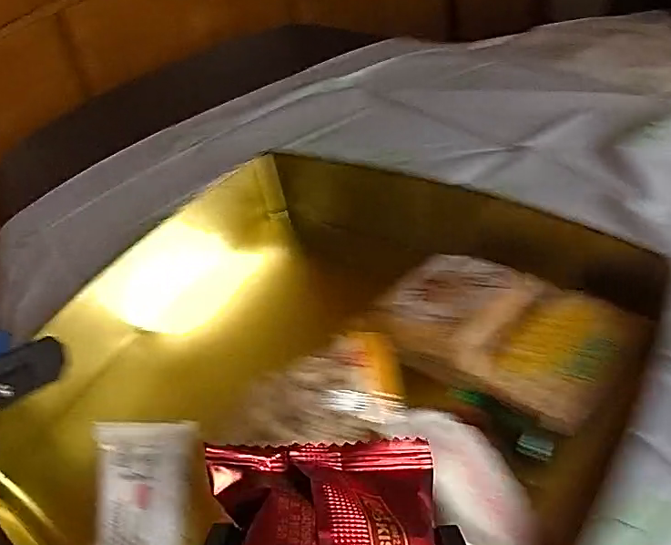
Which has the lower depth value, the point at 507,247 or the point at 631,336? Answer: The point at 631,336.
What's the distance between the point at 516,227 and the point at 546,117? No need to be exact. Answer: Around 22 centimetres.
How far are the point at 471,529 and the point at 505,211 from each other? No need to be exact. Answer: Around 18 centimetres.
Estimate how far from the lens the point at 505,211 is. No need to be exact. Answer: Around 29 centimetres.
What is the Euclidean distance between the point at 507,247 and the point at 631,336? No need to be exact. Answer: Around 9 centimetres.
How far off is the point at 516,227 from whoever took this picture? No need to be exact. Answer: Around 29 centimetres.
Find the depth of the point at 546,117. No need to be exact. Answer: Around 46 centimetres.
